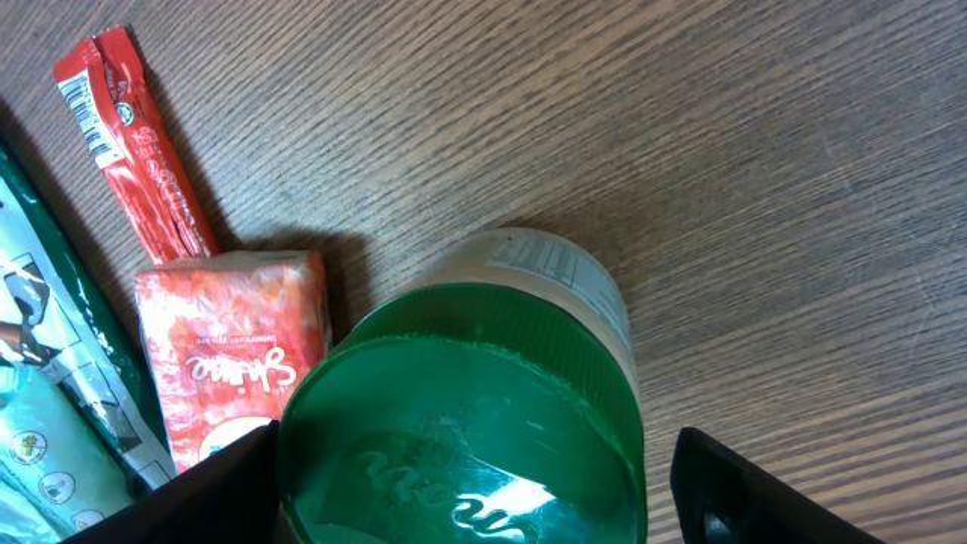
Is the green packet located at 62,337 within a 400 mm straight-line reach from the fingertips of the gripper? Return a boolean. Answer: true
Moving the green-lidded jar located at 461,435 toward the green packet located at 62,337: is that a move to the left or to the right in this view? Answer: left
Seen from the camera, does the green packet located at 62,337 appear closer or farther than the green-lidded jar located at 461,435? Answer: farther
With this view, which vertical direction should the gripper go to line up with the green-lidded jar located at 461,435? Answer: up
